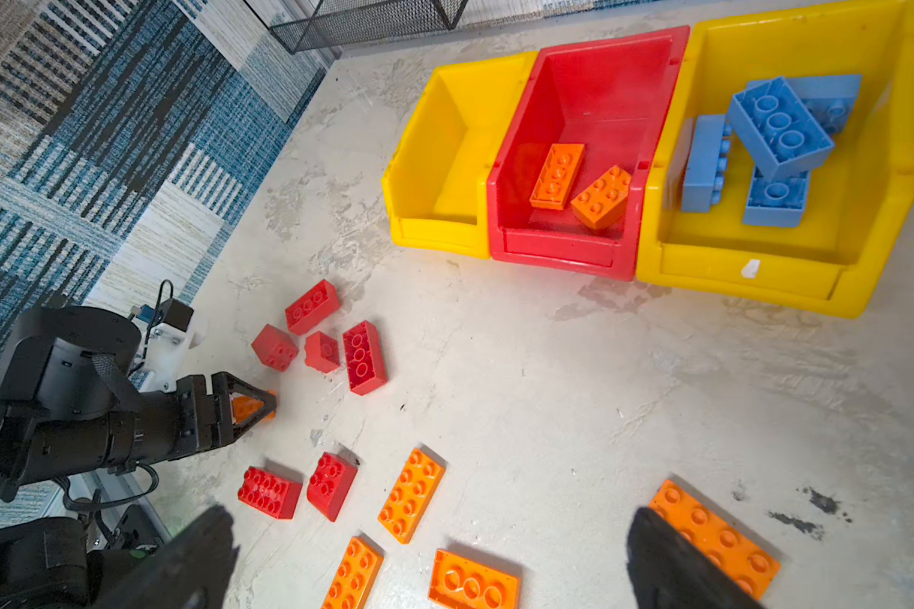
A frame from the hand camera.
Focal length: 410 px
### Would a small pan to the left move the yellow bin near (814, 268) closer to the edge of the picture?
yes

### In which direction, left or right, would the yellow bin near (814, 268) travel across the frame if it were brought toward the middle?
left

